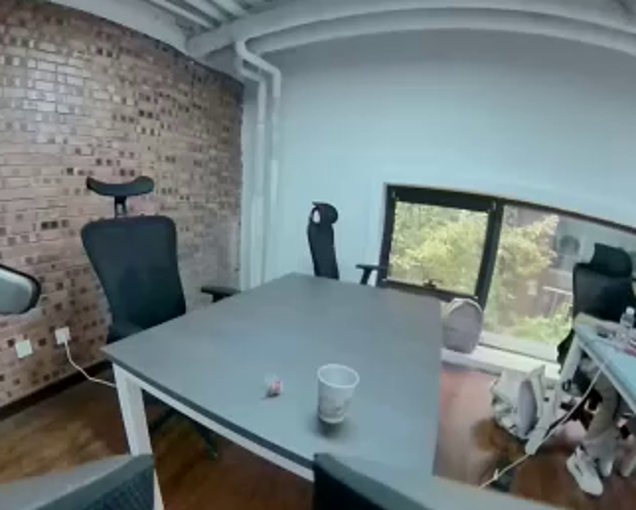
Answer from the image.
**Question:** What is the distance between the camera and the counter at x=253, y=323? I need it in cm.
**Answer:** 86.7

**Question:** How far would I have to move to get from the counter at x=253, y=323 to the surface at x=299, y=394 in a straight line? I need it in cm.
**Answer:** 36.7

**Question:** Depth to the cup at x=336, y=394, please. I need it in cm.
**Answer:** 47.2

